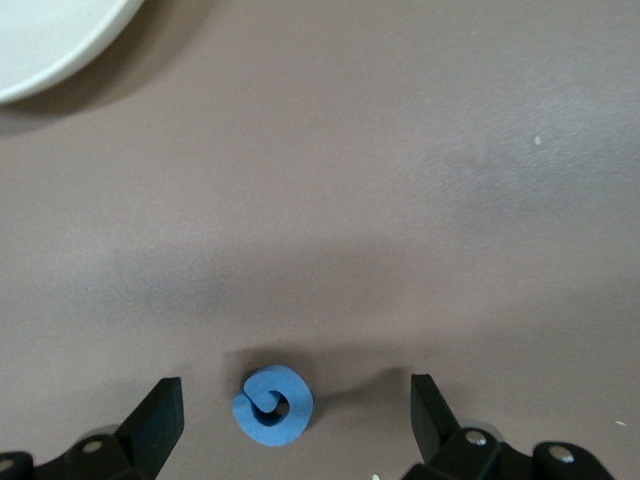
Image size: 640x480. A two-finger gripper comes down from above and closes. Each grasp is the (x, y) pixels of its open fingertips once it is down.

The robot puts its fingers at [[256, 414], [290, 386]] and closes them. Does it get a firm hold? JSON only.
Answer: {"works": false, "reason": "too_narrow"}

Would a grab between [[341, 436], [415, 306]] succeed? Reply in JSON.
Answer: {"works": false, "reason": "misses"}

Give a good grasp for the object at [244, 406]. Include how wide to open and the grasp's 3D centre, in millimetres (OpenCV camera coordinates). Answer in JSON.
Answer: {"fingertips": [[221, 371], [331, 434]], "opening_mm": 54, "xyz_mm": [-20, 68, 164]}

